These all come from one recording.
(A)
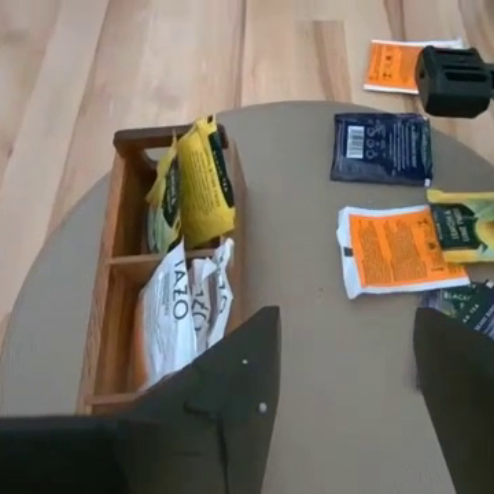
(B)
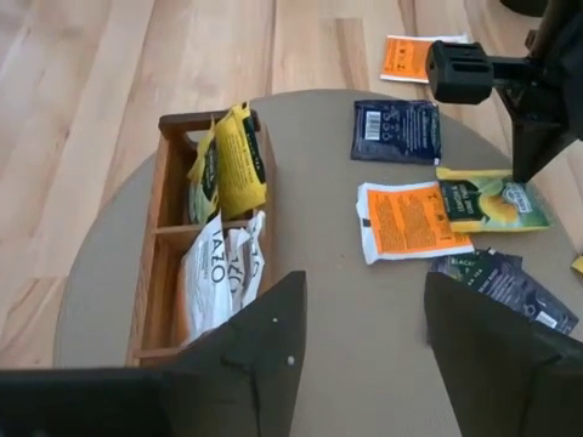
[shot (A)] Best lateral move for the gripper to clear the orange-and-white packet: left.
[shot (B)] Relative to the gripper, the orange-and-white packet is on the right.
